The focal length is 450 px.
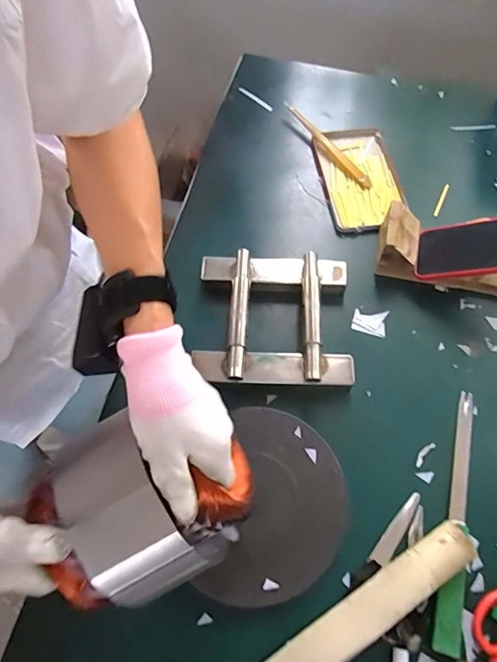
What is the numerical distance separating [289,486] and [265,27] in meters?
1.097

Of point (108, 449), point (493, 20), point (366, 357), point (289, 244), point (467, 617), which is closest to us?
point (108, 449)

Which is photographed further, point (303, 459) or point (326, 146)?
point (326, 146)

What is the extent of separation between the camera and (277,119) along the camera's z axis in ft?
2.482

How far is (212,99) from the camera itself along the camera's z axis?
1.137 metres

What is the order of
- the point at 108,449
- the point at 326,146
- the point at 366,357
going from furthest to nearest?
the point at 326,146 → the point at 366,357 → the point at 108,449

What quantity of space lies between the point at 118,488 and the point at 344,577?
0.854ft

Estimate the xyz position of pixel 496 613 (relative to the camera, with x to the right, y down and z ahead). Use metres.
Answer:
(0.245, 0.278, 0.436)

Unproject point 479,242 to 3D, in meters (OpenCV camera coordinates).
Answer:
(0.301, -0.115, 0.563)

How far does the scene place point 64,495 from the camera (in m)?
0.346

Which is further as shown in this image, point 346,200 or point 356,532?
point 346,200

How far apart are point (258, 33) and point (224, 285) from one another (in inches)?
33.05

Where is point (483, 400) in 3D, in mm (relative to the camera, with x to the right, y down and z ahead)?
(294, 86, 544)

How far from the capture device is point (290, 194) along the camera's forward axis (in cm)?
68.2

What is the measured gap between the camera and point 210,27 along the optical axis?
42.42 inches

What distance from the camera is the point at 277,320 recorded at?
0.590 meters

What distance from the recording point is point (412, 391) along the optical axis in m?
0.550

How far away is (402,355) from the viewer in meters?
0.573

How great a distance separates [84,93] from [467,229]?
19.65 inches

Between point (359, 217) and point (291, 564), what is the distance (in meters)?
0.471

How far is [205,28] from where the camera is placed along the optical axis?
1075mm

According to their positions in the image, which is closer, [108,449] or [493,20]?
[108,449]

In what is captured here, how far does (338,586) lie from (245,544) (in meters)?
0.104
